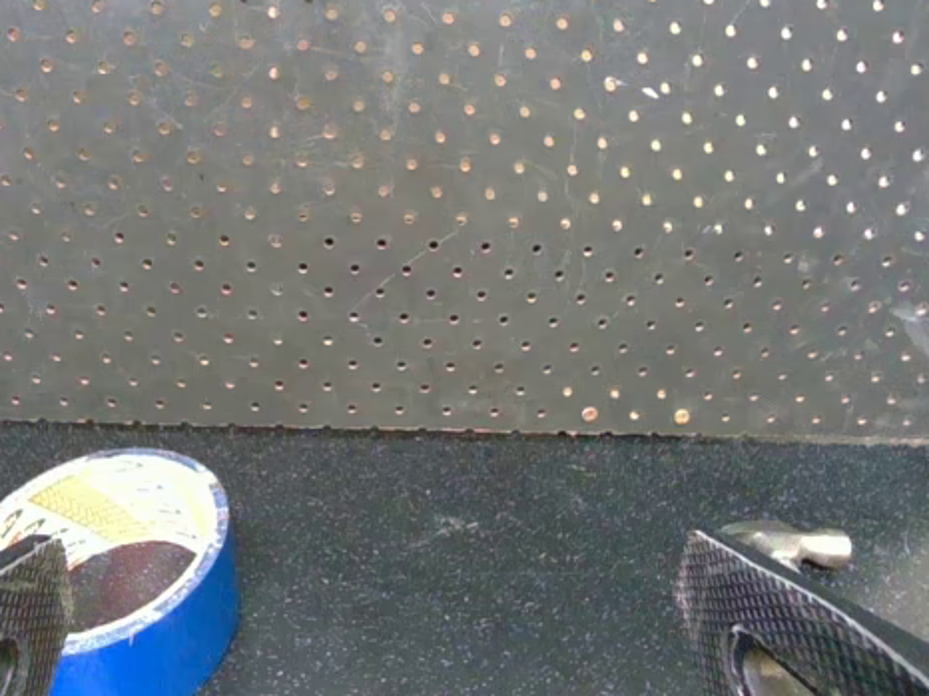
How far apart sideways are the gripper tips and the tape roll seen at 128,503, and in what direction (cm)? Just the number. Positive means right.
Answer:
-10.7
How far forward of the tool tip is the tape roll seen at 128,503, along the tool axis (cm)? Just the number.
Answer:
13.5
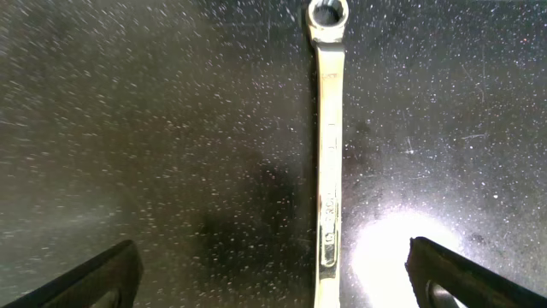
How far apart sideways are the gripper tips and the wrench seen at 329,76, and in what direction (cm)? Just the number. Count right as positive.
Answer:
+2.7
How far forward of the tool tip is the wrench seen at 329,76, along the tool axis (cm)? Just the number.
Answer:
8.0
